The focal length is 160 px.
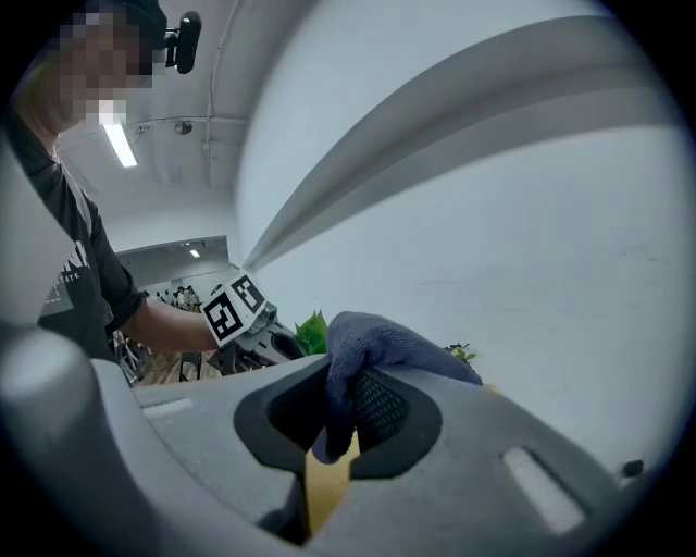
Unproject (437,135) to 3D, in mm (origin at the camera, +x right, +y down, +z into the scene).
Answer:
(245, -364, 319)

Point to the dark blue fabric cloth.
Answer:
(384, 333)

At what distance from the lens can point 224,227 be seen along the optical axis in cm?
251.5

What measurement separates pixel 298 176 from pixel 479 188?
23.20 inches

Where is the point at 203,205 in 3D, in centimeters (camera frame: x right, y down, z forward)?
(-251.7, -123.2, 227.5)

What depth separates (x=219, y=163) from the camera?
1880 millimetres

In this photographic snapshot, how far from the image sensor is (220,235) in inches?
97.46

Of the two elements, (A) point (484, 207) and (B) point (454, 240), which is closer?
(A) point (484, 207)

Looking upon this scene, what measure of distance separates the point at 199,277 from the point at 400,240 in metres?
5.452

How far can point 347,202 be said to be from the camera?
0.627m

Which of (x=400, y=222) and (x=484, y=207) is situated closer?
(x=484, y=207)

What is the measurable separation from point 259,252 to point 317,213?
1.221 meters

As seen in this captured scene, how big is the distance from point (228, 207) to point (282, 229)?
2.413m

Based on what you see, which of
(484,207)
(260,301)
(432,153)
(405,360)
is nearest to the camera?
(405,360)

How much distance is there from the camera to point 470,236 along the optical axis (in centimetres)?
33.2

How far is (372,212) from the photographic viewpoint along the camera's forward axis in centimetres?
54.5

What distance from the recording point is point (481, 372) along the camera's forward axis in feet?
1.105

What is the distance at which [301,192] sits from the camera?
2.087 ft
